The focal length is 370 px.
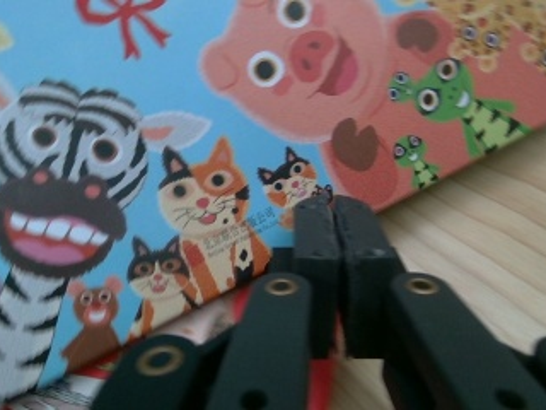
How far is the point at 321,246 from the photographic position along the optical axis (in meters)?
0.076

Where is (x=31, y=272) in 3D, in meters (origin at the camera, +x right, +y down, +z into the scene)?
(-0.057, 0.016, 0.091)

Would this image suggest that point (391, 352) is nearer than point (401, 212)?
Yes

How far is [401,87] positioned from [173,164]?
0.065 metres

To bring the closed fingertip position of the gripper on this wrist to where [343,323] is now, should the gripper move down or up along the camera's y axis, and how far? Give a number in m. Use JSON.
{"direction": "down", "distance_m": 0.018}

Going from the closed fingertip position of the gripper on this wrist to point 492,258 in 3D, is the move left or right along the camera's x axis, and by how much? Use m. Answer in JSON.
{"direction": "right", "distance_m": 0.051}

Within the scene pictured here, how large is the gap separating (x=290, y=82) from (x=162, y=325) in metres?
0.073

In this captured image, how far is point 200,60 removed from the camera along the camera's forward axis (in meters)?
0.094

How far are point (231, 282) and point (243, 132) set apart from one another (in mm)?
39

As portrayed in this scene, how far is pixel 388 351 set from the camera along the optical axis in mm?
71

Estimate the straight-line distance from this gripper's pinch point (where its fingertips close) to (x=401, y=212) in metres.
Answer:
0.031

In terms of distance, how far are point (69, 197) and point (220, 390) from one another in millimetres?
67

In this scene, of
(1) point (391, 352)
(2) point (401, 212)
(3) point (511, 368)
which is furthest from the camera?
(2) point (401, 212)

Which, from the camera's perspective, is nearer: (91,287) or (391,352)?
(391,352)

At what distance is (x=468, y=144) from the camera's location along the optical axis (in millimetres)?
104

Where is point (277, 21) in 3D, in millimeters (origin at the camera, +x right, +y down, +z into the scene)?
(1, -48, 97)

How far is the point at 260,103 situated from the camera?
0.098 m

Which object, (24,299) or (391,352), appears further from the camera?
(24,299)

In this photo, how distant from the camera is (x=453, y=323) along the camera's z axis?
0.056 m

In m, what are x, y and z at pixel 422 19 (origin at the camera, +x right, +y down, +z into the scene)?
(0.042, -0.052, 0.100)

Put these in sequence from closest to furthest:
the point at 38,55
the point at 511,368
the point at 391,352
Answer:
the point at 511,368
the point at 391,352
the point at 38,55

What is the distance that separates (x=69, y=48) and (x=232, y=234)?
2.31 inches

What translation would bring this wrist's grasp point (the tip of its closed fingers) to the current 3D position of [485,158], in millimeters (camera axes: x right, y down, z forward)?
(60, -23, 17)

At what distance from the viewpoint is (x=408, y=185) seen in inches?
4.16

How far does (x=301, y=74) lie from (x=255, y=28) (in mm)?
16

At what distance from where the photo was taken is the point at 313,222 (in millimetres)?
86

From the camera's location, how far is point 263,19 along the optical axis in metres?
0.096
